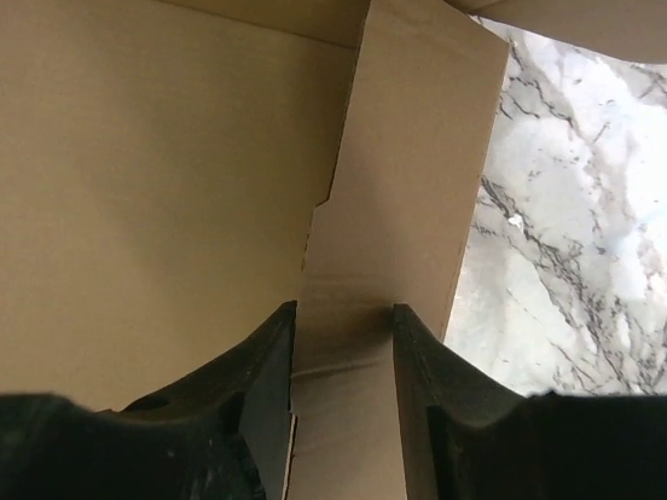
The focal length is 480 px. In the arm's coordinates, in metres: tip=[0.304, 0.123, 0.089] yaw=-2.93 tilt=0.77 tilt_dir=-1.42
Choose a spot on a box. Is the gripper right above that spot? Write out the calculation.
Box: pixel (220, 140)
Where the gripper would land: (348, 315)
Error right in the picture ~ -0.054 m
Error up in the picture ~ 0.063 m
Picture right, in the arm's axes = (cos(yaw), sin(yaw)) = (cos(-2.93), sin(-2.93)) = (-0.978, -0.210)
Picture up, in the arm's axes = (-sin(yaw), cos(yaw)) = (0.210, -0.978)
Move = error right * picture right + error up * picture up = -0.054 * (-0.978, -0.210) + 0.063 * (0.210, -0.978) = (0.066, -0.050) m
New position = tip + move = (0.304, 0.123) + (0.066, -0.050) = (0.370, 0.073) m
Length of the move = sqrt(0.066**2 + (-0.050)**2) = 0.083 m
Lined up (within 0.02 m)? 0.083 >= 0.02, so no
